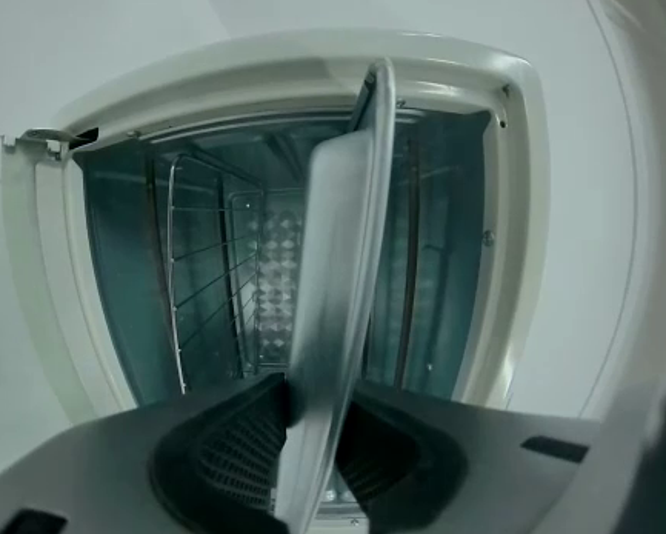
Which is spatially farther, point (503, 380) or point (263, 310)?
point (263, 310)

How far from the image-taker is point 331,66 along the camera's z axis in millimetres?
70

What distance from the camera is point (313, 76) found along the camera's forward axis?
0.235ft

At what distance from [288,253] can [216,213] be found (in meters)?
0.120

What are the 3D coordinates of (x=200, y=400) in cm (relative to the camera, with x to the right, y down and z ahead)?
(-4.0, 4.3, 6.0)

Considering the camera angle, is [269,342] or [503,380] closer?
[503,380]

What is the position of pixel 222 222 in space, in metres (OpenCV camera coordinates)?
(-0.143, -0.058, 0.277)

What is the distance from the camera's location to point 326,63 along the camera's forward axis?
0.069m

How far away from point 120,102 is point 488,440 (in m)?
0.176

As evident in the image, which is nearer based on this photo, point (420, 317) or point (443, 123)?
point (443, 123)

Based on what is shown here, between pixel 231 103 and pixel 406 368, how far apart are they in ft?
0.660

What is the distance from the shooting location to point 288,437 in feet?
0.310

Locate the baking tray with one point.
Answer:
[339,254]

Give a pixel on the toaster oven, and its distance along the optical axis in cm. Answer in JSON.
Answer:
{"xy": [273, 68], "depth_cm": 6.8}

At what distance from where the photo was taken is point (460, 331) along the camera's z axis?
11.8 centimetres

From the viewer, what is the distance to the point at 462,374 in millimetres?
113

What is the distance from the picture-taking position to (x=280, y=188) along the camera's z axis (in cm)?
30.3

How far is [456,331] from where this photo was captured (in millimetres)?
123

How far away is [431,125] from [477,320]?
0.316 feet
